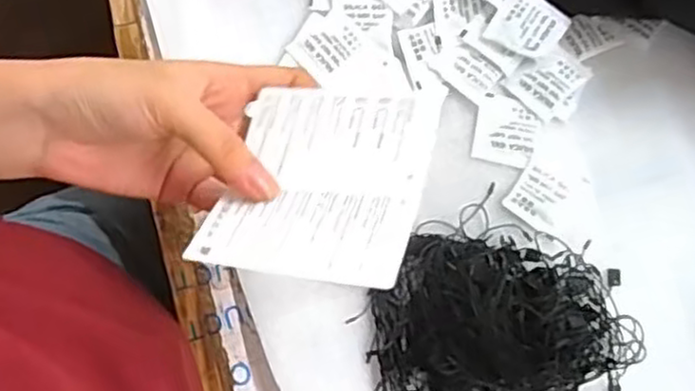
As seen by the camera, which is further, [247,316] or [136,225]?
[136,225]

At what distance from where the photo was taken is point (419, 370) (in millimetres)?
420

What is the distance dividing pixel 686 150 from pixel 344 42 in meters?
0.223

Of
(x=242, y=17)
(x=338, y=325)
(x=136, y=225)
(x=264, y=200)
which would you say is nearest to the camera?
(x=264, y=200)

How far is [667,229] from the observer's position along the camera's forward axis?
44.9 cm

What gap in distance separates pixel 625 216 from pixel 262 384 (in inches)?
9.44

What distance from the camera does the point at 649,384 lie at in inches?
16.70

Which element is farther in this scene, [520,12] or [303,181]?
[520,12]

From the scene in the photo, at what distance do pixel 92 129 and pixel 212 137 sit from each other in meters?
0.052

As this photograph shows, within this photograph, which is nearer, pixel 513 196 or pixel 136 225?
pixel 513 196

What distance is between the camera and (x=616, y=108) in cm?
46.2

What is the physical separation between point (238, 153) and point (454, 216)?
0.552 feet

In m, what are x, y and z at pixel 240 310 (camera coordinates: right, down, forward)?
(-0.064, 0.069, 0.440)

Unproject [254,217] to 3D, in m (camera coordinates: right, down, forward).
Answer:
(-0.040, 0.010, 0.319)

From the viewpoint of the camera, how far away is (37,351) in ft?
1.039

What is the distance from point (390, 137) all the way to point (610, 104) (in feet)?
0.665

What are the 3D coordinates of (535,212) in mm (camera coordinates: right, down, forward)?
(112, 10, 441)

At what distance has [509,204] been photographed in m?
0.444

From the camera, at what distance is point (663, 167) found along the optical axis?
0.456 metres

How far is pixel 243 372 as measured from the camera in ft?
1.418

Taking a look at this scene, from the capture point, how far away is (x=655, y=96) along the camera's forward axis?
0.463m

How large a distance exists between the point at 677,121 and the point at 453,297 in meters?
0.184

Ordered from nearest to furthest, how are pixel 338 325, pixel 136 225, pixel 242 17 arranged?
pixel 338 325 < pixel 242 17 < pixel 136 225
